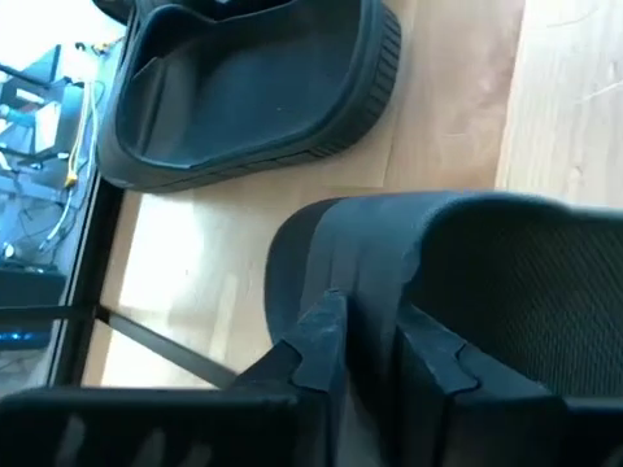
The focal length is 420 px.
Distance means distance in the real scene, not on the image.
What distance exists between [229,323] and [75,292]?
0.555ft

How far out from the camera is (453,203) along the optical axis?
0.098m

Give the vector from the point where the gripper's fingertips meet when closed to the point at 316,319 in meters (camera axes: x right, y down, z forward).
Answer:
(-0.012, -0.002, -0.023)

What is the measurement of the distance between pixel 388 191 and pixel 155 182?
5.83 inches

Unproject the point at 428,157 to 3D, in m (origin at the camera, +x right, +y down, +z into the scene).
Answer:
(0.048, -0.031, 0.169)

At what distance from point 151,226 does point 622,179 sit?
27.7cm

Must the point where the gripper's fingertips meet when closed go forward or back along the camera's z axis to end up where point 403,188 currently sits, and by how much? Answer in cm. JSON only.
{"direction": "forward", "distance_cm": 6.6}

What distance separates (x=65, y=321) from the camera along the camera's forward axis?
0.327 metres

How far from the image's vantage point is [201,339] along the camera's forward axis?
245mm

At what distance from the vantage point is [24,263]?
8.360 feet

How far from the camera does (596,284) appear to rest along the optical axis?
0.119m

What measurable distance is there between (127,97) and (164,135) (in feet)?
0.103

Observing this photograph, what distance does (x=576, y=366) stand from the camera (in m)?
0.118

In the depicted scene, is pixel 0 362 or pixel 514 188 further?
pixel 0 362

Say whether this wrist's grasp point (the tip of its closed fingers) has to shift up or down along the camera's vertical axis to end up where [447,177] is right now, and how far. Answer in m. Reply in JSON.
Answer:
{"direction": "up", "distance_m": 0.042}

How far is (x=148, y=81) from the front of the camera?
0.890ft

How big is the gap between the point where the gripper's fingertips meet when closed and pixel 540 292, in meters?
0.059

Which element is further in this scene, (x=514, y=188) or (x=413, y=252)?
(x=514, y=188)

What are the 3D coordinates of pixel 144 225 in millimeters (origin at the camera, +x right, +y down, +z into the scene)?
(-122, -6, 311)

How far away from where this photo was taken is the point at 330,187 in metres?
0.202

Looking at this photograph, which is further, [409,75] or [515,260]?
[409,75]

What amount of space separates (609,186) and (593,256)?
0.081 ft

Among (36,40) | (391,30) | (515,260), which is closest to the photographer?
(515,260)

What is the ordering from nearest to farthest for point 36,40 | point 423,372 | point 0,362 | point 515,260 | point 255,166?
point 423,372
point 515,260
point 255,166
point 0,362
point 36,40

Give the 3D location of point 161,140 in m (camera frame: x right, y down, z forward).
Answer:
(-0.095, -0.059, 0.270)

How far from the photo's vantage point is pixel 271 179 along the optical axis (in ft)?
0.752

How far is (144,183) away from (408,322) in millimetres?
219
